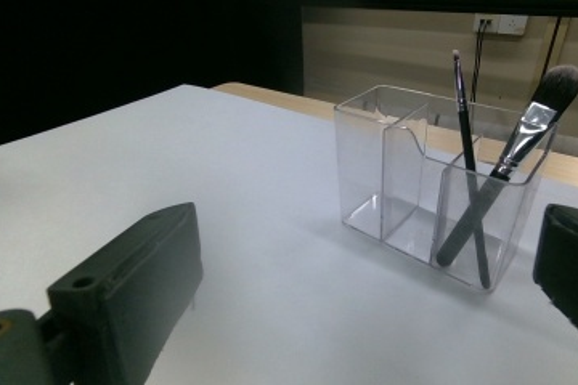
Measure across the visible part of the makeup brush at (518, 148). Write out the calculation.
Real size ≈ 14.1 cm
Endpoints: (440, 265), (573, 66)
Size in the image = √((573 - 440)² + (265 - 66)²) = 239 px
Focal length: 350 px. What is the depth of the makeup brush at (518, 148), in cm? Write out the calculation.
Distance from the camera = focal length · real size / size in the image = 350 · 14.1 / 239 = 20.6 cm
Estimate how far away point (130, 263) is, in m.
0.063
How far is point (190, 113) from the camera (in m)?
0.518
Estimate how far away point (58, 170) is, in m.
0.399
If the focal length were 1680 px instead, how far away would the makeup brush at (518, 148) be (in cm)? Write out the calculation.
Distance from the camera = focal length · real size / size in the image = 1680 · 14.1 / 239 = 99.1 cm
